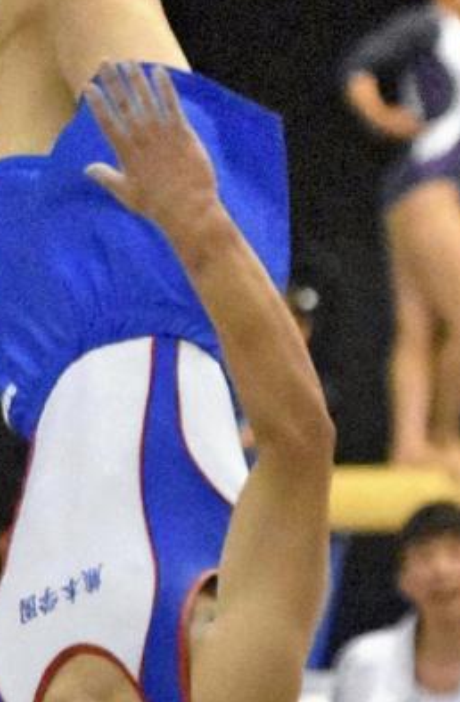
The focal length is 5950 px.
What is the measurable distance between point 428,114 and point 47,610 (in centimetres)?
920

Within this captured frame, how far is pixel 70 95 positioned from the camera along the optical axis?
8469mm

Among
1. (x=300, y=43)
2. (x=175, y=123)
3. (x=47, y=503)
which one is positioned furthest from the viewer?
(x=300, y=43)

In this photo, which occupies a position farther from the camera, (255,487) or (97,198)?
(97,198)

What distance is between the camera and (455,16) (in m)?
16.4

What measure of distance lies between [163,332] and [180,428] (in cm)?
25

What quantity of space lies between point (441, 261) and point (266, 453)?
953 cm

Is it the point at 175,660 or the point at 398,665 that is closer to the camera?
the point at 175,660

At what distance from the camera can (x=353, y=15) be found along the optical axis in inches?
922

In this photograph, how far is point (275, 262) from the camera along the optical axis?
802 centimetres

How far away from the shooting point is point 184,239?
6204mm

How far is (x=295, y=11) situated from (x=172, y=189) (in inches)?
679

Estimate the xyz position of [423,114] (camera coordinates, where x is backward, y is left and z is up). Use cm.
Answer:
(-1642, -53, 65)

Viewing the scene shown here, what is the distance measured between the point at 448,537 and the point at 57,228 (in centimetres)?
351

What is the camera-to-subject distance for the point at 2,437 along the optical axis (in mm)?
22851

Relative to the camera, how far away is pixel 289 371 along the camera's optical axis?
631 cm

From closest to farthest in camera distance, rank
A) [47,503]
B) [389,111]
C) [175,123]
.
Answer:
[175,123], [47,503], [389,111]

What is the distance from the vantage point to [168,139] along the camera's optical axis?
6192 mm

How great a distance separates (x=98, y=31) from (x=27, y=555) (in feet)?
3.23

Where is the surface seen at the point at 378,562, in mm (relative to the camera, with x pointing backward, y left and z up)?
(-21487, -537, -763)

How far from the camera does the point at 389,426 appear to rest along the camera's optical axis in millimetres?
23631

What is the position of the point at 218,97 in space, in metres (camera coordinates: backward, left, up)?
(-7.99, 0.02, 0.34)
